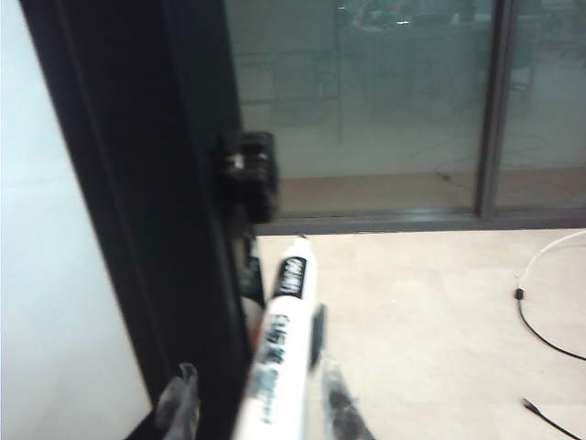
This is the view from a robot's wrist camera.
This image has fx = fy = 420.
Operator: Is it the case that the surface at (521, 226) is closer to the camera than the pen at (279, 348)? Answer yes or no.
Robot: no
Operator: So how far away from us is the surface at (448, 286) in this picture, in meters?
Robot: 1.503 m
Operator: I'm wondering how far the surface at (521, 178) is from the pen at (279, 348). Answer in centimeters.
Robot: 185.2 cm
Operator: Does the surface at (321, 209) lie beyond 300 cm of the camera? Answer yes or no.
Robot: no
